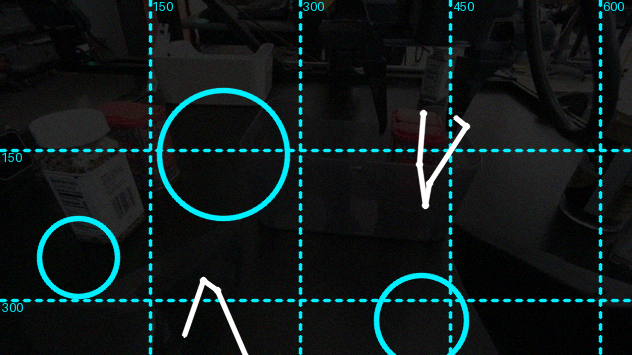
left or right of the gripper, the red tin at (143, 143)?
Left.
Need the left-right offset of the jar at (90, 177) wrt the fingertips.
19.4 centimeters to the left.
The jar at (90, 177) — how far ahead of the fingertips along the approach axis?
14.0 centimeters.
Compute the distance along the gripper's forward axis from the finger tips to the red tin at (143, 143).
21.8 centimeters.
